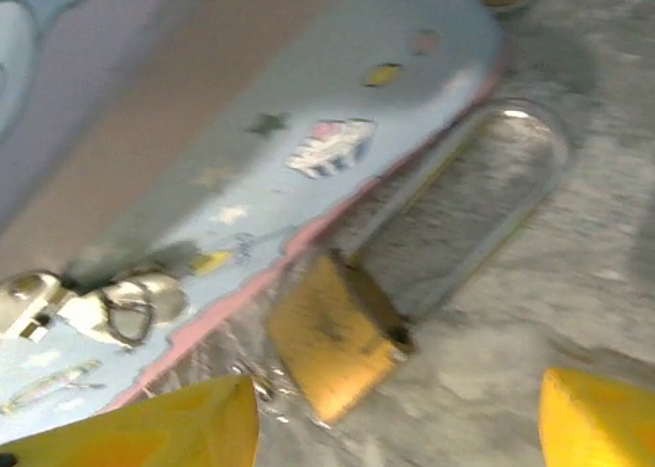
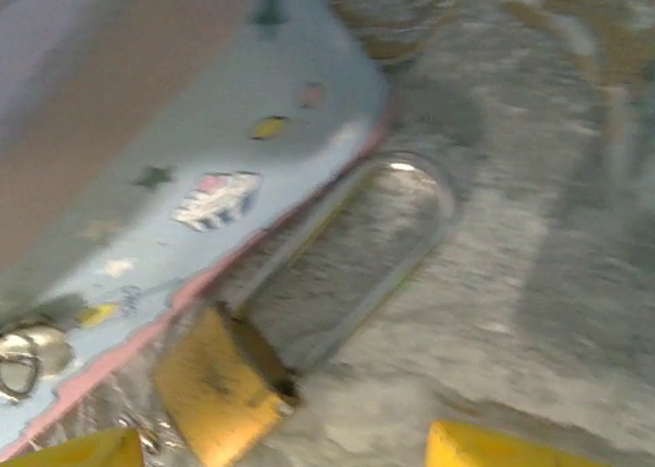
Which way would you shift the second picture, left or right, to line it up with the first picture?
Right
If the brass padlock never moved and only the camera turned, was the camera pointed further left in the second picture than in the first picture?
No
